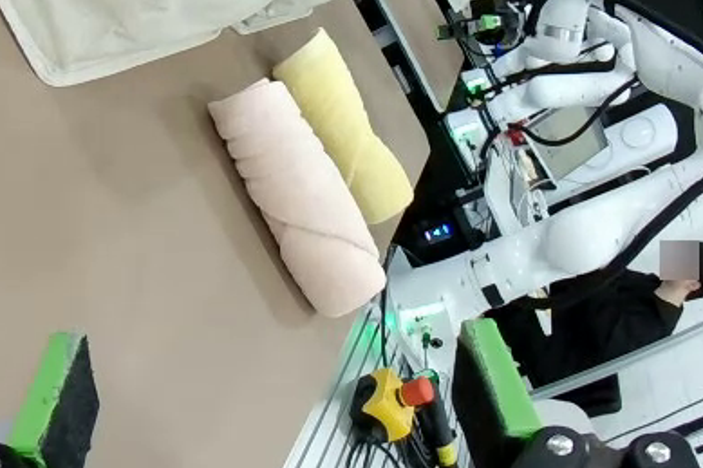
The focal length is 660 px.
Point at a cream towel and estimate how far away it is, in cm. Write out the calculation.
Location: (293, 192)
Endpoints: (245, 89), (357, 306)
Size in the image = sqrt((357 - 245)^2 + (306 - 89)^2) = 244 px
Real size: about 20.8 cm
Depth = focal length * real size / size in the image = 660 * 20.8 / 244 = 56.3 cm
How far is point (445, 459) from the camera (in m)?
0.954
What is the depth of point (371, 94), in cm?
101.5
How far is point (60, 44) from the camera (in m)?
0.404
